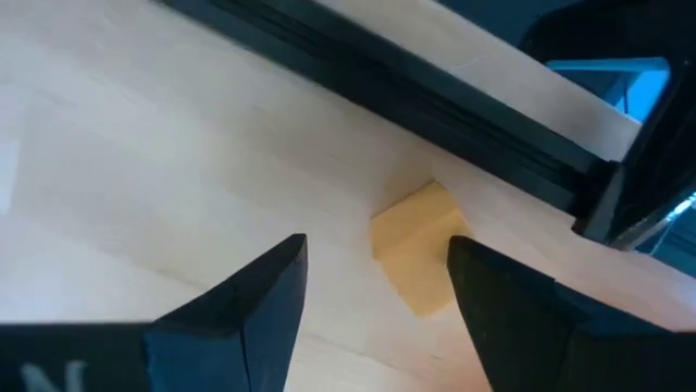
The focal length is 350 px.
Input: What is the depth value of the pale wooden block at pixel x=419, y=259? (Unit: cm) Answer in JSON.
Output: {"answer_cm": 10.8}
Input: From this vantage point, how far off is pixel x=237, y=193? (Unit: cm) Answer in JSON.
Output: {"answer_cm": 12.7}
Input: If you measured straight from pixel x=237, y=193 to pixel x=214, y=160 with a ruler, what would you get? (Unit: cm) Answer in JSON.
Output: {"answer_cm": 1.4}
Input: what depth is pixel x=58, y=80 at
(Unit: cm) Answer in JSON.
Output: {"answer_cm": 11.5}
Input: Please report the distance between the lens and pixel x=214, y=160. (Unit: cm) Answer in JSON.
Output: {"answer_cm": 12.3}
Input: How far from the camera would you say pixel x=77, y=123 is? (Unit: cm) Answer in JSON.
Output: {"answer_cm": 12.0}
